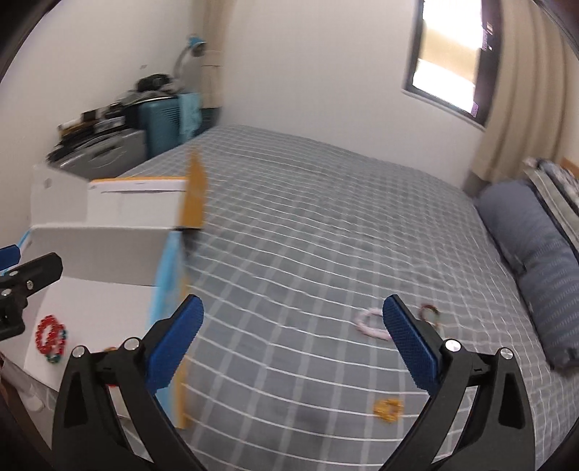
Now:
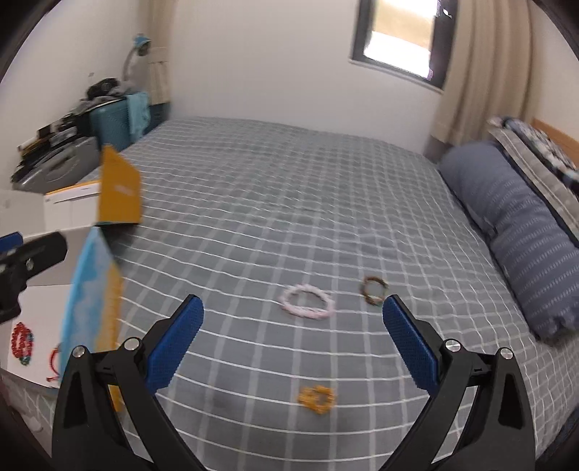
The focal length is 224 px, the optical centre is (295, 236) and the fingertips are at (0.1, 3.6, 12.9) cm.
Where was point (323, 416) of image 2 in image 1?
[393, 425]
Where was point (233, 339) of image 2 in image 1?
[316, 357]
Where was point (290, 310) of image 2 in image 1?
[365, 331]
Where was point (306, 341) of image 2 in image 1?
[380, 360]
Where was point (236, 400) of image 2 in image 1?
[319, 413]
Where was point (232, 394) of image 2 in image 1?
[316, 408]
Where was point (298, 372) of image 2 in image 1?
[374, 387]
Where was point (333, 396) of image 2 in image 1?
[401, 407]
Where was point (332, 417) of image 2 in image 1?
[399, 425]
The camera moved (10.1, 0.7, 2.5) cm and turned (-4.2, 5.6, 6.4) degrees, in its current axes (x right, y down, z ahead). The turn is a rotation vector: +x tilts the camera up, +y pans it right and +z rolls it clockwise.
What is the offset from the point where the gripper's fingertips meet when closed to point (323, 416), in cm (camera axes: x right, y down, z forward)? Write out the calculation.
In image 1: (393, 425)
Lens distortion: too large to triangulate
Depth ≈ 19.7 cm
Right of the camera ≈ 3.3 cm
Down from the camera ≈ 21.1 cm
Offset = (right, down, depth) − fingertips = (3.3, 21.1, 19.7) − (0.1, 3.6, 12.9) = (3.2, 17.5, 6.8) cm
Between the fingers? no
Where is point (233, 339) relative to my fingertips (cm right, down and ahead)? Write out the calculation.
In image 1: (316, 357)
Lens distortion: too large to triangulate
Depth ≈ 26.5 cm
Right of the camera ≈ -8.3 cm
Down from the camera ≈ 13.6 cm
Offset = (right, down, depth) − fingertips = (-8.3, 13.6, 26.5) − (0.1, 3.6, 12.9) = (-8.4, 10.0, 13.6) cm
Between the fingers? no
